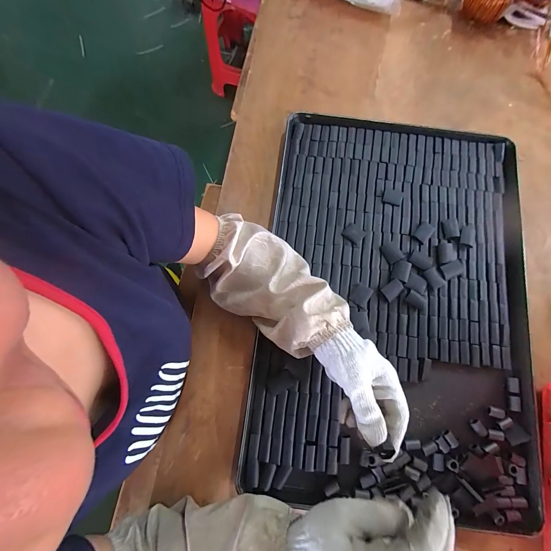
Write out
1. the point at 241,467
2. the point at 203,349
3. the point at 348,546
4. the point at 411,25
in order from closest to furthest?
the point at 348,546, the point at 241,467, the point at 203,349, the point at 411,25

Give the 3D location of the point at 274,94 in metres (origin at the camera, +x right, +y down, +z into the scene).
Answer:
(0.000, -0.336, 0.523)

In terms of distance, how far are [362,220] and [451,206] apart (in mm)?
149

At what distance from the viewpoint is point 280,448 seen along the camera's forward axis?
0.35 metres

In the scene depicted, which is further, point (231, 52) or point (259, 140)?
point (231, 52)

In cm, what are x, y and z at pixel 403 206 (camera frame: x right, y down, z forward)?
(21.1, -11.2, 43.9)

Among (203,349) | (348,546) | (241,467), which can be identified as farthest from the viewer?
(203,349)

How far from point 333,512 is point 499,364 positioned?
317 millimetres

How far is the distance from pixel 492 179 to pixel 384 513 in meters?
0.52

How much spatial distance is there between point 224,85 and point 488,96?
4.237 ft

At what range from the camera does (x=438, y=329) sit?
0.39 m

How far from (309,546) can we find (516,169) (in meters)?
0.61

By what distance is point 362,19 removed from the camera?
1.829 ft

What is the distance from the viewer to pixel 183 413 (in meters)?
0.38

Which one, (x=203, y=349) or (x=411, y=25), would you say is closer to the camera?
(x=203, y=349)

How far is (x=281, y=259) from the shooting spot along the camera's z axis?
0.36 m

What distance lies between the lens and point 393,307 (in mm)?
394

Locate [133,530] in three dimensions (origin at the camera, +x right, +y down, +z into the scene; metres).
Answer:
(-0.156, 0.284, 0.298)

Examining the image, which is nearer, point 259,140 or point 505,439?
point 505,439

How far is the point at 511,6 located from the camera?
1.717 feet

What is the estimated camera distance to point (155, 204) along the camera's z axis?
0.25 meters

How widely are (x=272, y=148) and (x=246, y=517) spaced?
0.52 metres

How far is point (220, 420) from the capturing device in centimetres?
37.4
